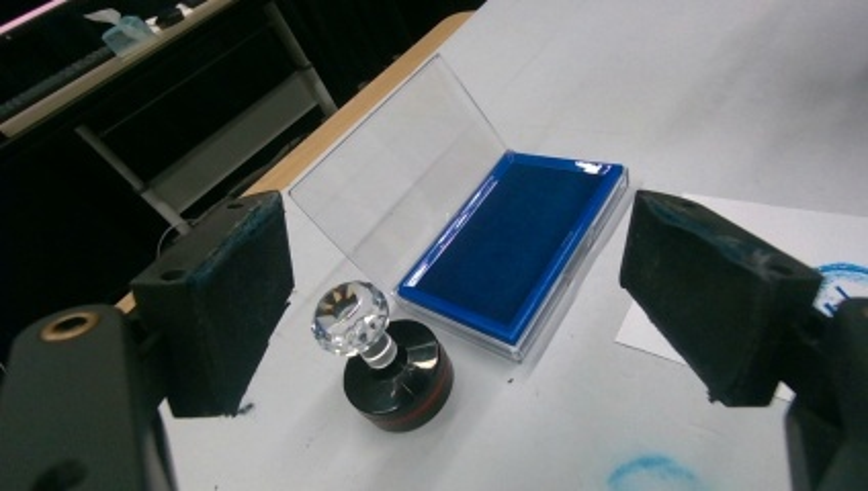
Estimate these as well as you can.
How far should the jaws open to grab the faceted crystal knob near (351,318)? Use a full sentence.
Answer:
The faceted crystal knob near (351,318) is roughly 3.0 cm across.
